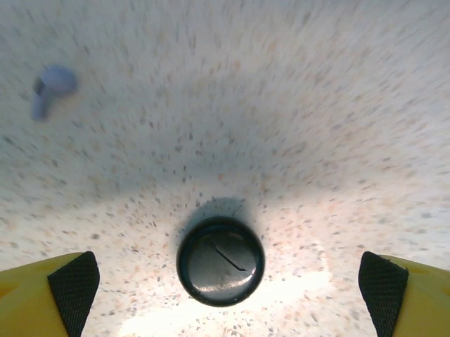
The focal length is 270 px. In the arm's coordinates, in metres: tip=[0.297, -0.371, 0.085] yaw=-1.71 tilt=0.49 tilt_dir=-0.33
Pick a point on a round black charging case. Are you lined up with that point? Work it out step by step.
Round black charging case: at (221, 260)
Spot straight below the gripper: (218, 232)
Gap right in the image ≈ 0.002 m
Gap up in the image ≈ -0.016 m
Image right, in the arm's axes = (cos(yaw), sin(yaw)) = (cos(-1.71), sin(-1.71)) = (-0.139, -0.990)
Image up, in the arm's axes = (-sin(yaw), cos(yaw)) = (0.990, -0.139)
Move = gap right · image right + gap up · image up = 0.002 · (-0.139, -0.990) + (-0.016) · (0.990, -0.139) = (-0.016, 0.000) m
Goal = tip + move = (0.297, -0.371) + (-0.016, 0.000) = (0.281, -0.371) m
Distance to move = √((-0.016)² + 0.000²) = 0.016 m
Lined up (within 0.02 m)? 0.016 < 0.02, so yes
